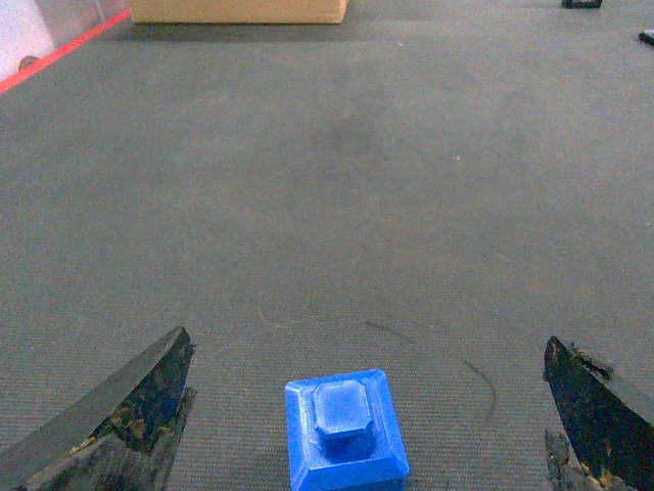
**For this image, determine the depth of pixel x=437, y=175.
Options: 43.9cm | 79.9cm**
43.9cm

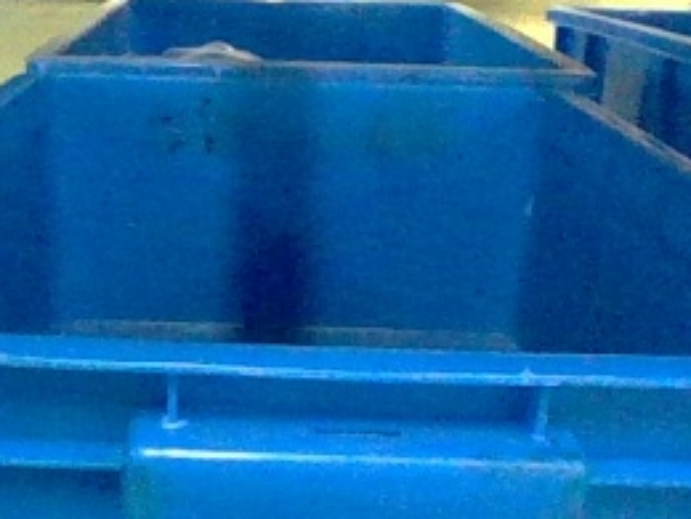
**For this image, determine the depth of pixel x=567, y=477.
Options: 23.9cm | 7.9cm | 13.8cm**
23.9cm

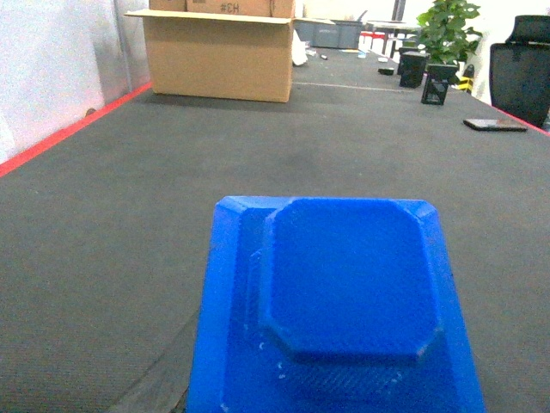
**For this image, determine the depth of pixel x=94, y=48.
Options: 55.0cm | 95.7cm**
95.7cm

